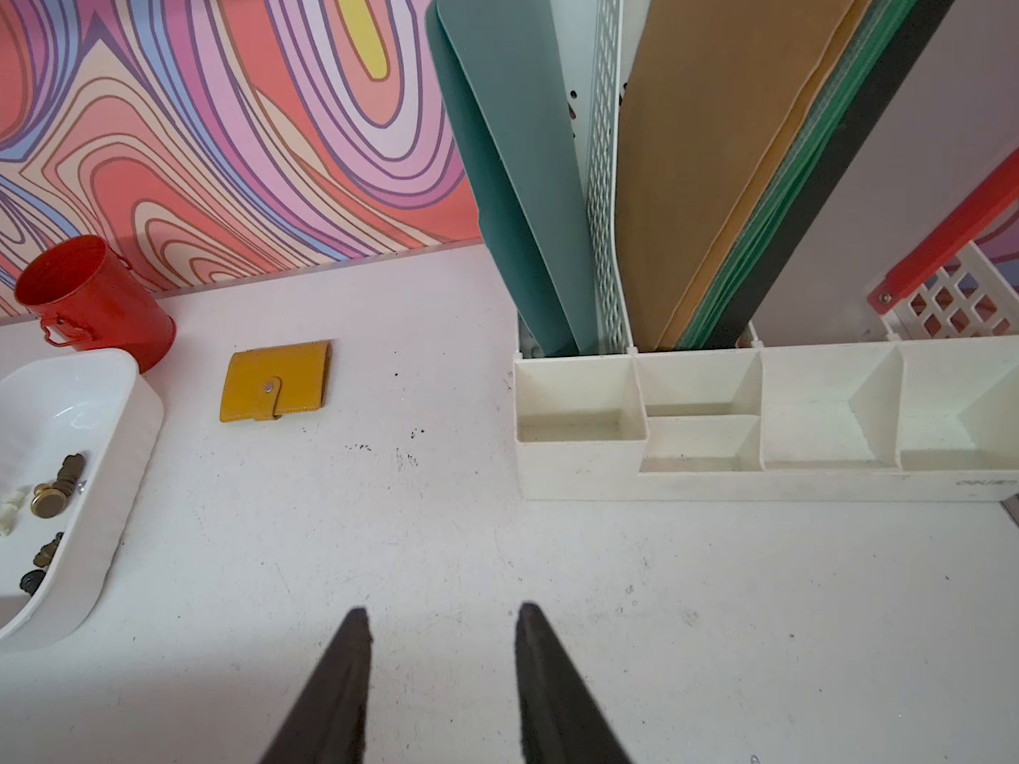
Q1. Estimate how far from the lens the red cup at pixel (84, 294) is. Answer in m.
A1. 0.468 meters.

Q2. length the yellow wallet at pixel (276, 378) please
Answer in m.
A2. 0.108 meters.

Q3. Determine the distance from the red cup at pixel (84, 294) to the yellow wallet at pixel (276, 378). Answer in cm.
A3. 19.7 centimeters.

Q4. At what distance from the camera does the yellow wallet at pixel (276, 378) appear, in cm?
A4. 48.2 centimeters.

